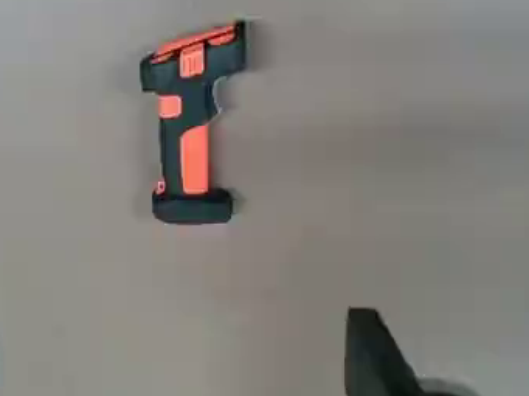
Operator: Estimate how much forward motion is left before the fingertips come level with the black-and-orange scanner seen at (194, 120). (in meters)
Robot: approx. 0.400 m
